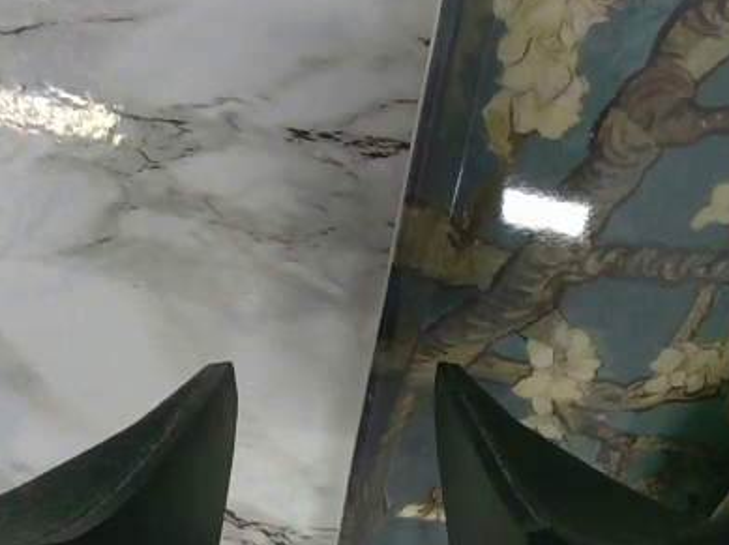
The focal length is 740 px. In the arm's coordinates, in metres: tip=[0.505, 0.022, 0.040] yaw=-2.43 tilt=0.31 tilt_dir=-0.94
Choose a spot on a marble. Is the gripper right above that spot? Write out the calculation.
Marble: pixel (89, 75)
Spot straight below the gripper: (333, 318)
Gap right in the picture ≈ -0.043 m
Gap up in the picture ≈ 0.057 m
Picture right, in the arm's axes = (cos(yaw), sin(yaw)) = (cos(-2.43), sin(-2.43)) = (-0.757, -0.653)
Picture up, in the arm's axes = (-sin(yaw), cos(yaw)) = (0.653, -0.757)
Move = gap right × picture right + gap up × picture up = -0.043 × (-0.757, -0.653) + 0.057 × (0.653, -0.757) = (0.070, -0.015) m
Target = tip + move = (0.505, 0.022) + (0.070, -0.015) = (0.575, 0.007) m
Length of the move = √(0.070² + (-0.015)²) = 0.072 m
Lined up (within 0.02 m)? 0.072 ≥ 0.02, so no
